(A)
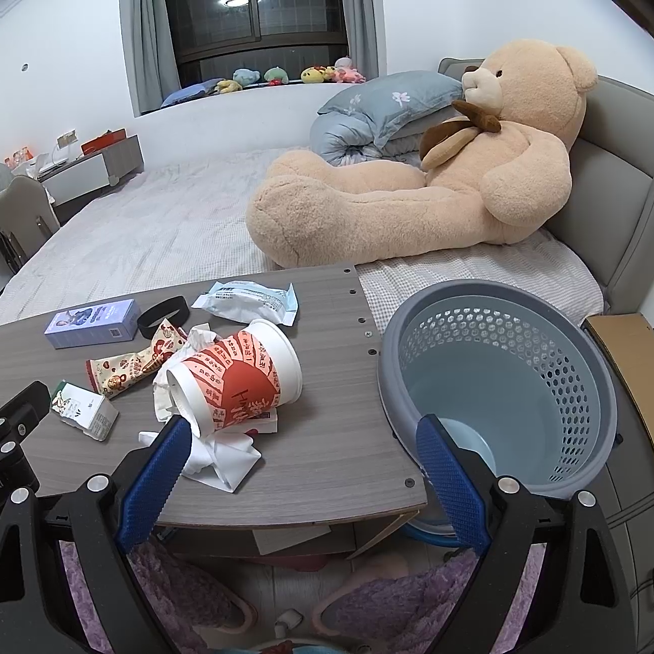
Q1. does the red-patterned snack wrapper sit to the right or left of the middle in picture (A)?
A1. left

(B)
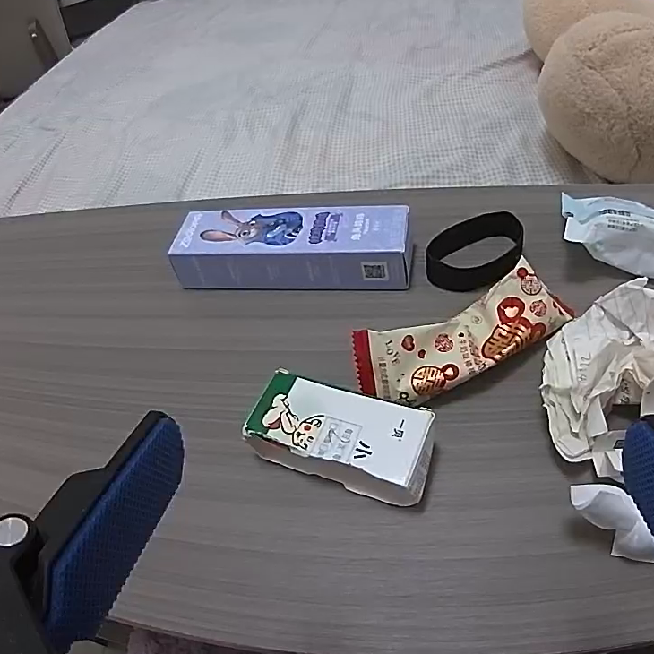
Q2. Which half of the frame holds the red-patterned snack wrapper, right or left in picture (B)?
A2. right

